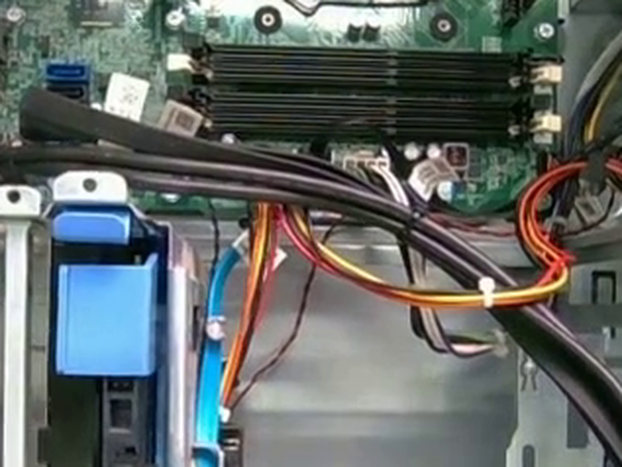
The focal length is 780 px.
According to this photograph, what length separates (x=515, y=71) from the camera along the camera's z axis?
33.9 cm

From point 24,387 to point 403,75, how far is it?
21.4cm

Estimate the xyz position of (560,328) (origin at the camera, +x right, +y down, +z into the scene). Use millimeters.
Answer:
(78, 30, 243)

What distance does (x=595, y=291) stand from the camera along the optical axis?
0.301 metres

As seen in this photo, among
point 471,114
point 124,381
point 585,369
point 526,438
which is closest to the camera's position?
point 124,381

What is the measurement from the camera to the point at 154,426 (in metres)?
0.192

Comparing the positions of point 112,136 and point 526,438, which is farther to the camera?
point 526,438

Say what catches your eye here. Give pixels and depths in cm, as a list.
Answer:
- blue carrier (106, 324): 18.2 cm

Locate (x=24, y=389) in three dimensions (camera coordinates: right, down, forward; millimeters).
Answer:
(-69, 38, 182)

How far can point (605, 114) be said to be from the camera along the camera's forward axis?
0.346 metres

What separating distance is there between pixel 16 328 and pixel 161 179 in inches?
3.43

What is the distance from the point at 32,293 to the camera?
0.190 meters

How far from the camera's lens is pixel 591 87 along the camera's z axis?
336mm

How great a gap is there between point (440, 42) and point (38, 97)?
172mm

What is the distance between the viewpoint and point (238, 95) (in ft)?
1.082

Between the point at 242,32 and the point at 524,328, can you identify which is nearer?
the point at 524,328

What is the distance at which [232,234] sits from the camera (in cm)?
33.6

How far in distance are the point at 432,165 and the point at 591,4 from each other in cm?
10.8
